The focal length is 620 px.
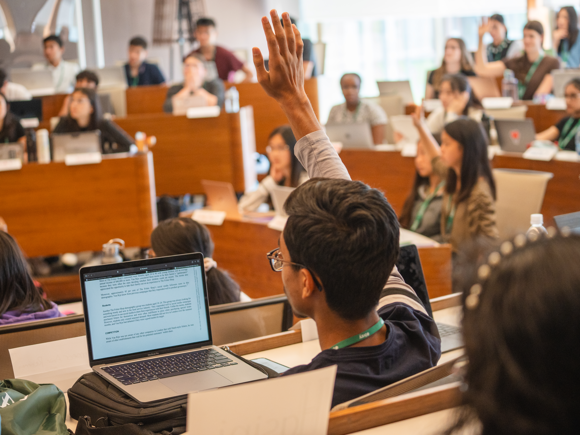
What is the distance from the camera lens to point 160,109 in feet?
20.3

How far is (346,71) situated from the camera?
1044 centimetres

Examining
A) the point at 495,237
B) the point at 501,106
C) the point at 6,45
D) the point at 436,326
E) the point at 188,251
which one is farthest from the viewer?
the point at 6,45

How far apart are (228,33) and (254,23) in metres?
0.58

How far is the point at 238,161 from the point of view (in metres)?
5.18

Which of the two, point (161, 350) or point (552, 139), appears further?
point (552, 139)

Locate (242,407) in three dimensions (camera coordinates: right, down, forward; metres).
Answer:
(-0.06, 0.23, 0.77)

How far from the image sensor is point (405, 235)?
289 centimetres

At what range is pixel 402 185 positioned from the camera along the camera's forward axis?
15.7 feet

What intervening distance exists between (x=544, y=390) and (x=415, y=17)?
1012 centimetres

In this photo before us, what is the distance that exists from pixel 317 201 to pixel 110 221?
131 inches

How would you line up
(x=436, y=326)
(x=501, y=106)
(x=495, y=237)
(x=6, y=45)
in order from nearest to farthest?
(x=436, y=326), (x=495, y=237), (x=501, y=106), (x=6, y=45)

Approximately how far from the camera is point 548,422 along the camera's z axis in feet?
1.74

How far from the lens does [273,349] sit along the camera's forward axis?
1.49 m

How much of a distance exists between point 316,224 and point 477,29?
870 cm

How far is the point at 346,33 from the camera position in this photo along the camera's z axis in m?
10.3

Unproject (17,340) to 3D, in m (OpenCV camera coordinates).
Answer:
(-0.62, 0.28, 1.43)

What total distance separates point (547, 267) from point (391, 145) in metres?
4.66

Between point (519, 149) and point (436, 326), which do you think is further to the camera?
point (519, 149)

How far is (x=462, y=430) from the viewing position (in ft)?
2.01

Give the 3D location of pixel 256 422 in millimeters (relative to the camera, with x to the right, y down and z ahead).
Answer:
(-42, 258, 786)

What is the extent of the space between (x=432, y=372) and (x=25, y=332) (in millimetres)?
930
